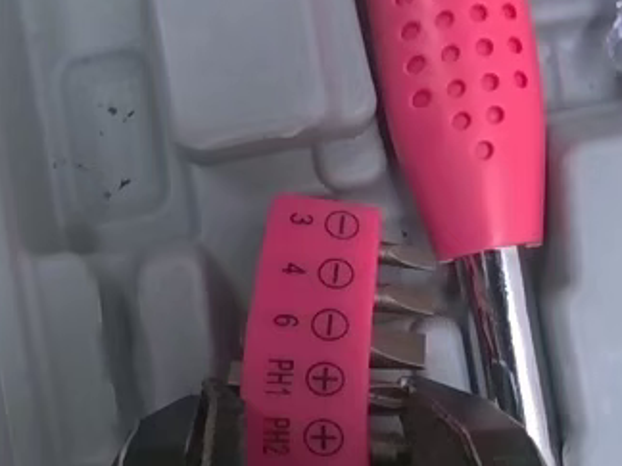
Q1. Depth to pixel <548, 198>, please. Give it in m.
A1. 0.107 m

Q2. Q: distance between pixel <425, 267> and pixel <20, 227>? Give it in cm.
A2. 5.8 cm

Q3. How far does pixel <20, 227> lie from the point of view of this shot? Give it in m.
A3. 0.106 m

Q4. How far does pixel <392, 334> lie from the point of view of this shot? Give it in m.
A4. 0.103 m

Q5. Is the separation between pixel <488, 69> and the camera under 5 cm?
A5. no

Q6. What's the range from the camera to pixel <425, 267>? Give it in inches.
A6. 4.3 in

